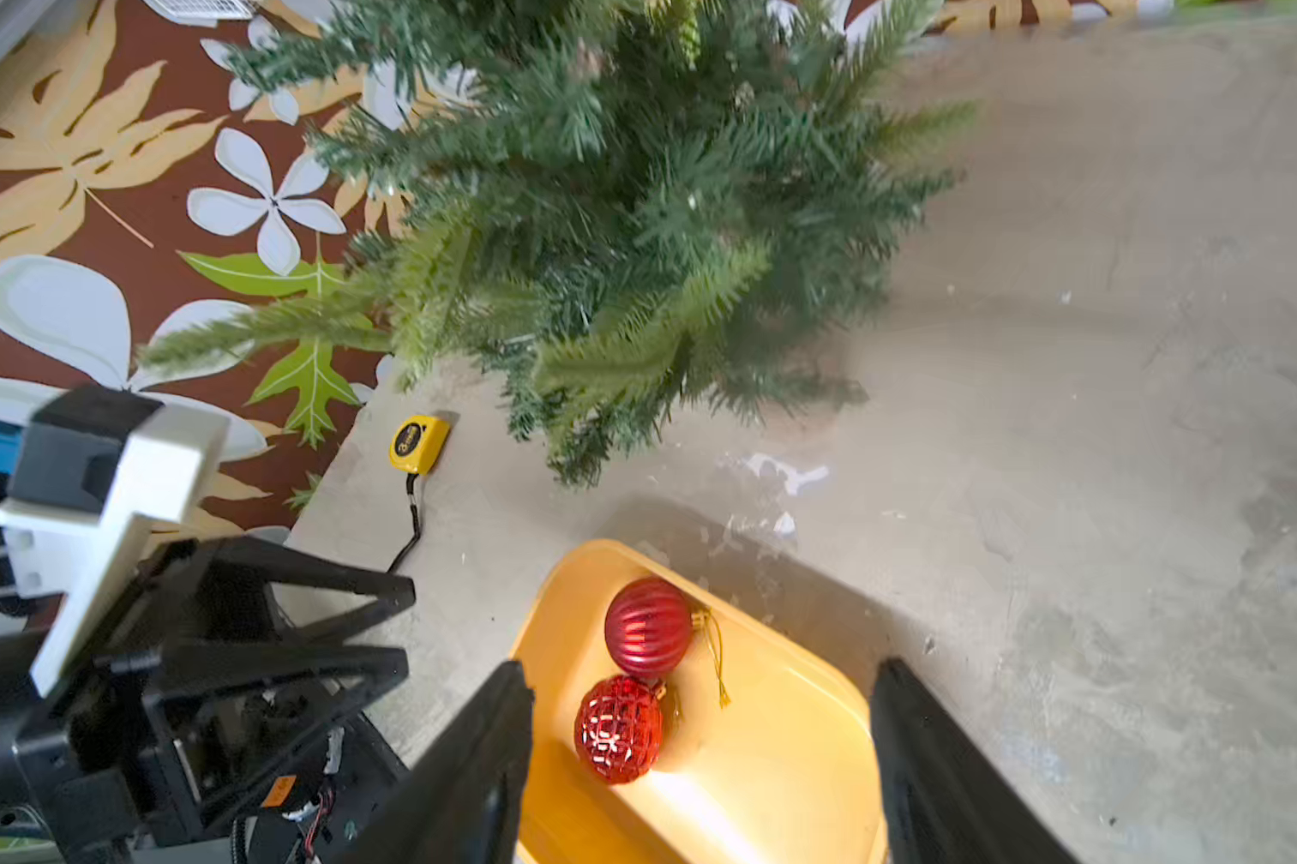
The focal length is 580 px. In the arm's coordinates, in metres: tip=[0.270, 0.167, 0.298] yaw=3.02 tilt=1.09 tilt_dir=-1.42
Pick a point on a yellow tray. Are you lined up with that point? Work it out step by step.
Yellow tray: pixel (754, 803)
Going straight down, the gripper lands at: (940, 740)
Offset right in the picture ≈ -0.108 m
Offset up in the picture ≈ -0.029 m
Picture right, in the arm's axes = (cos(yaw), sin(yaw)) = (cos(3.02), sin(3.02)) = (-0.993, 0.121)
Picture up, in the arm's axes = (-sin(yaw), cos(yaw)) = (-0.121, -0.993)
Move = offset right × picture right + offset up × picture up = -0.108 × (-0.993, 0.121) + (-0.029) × (-0.121, -0.993) = (0.111, 0.016) m
New position = tip + move = (0.270, 0.167) + (0.111, 0.016) = (0.381, 0.183) m
Distance to move = √(0.111² + 0.016²) = 0.112 m
Lined up (within 0.02 m)? 0.112 ≥ 0.02, so no
